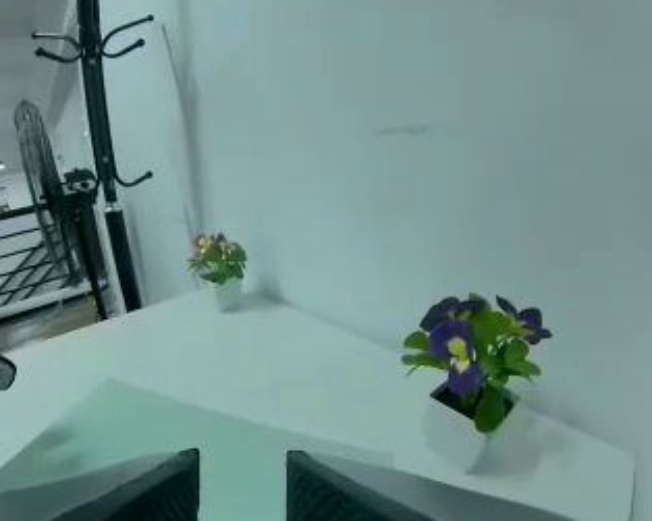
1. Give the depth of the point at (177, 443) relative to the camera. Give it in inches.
10.5in from the camera.
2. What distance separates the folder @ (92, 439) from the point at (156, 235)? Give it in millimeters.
Just about 927mm.
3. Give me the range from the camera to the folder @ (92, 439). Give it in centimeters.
24.8cm.
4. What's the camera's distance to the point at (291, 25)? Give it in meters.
0.475m, roughly.
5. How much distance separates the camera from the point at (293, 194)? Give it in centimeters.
55.8cm or so.
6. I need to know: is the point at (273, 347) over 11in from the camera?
yes
